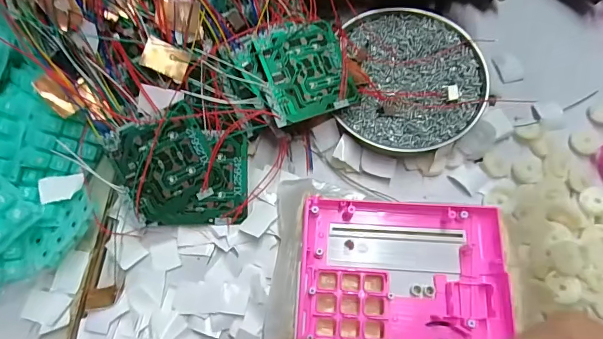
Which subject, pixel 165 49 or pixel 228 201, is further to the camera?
pixel 228 201

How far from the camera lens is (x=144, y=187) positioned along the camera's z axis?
0.941 ft

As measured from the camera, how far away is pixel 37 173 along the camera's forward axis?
29.1 centimetres

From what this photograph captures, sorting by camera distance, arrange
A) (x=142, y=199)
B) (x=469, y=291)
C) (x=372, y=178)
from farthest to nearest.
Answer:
1. (x=372, y=178)
2. (x=142, y=199)
3. (x=469, y=291)

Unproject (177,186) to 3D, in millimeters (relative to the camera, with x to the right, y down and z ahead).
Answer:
(-93, 13, 292)

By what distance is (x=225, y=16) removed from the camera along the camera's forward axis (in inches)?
11.33

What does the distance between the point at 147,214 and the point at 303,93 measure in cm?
14.8

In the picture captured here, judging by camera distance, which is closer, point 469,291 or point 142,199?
point 469,291

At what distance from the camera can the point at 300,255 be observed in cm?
26.1

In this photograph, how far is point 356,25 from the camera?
0.345 m

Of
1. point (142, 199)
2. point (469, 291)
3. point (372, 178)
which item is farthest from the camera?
point (372, 178)

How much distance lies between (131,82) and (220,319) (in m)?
0.179

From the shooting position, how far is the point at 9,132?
10.48 inches

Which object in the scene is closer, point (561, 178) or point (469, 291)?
point (469, 291)

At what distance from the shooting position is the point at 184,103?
0.284 meters

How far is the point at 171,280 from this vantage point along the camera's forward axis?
0.294 meters

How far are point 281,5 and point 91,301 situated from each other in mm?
264

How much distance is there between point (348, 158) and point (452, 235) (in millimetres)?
96

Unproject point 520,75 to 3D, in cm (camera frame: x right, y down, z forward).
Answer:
(19.6, -8.4, 34.9)

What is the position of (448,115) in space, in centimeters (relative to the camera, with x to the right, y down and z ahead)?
(12.2, -4.5, 32.4)

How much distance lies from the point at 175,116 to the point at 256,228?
10.2cm

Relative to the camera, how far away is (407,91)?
334 mm

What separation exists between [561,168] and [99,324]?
0.368 meters
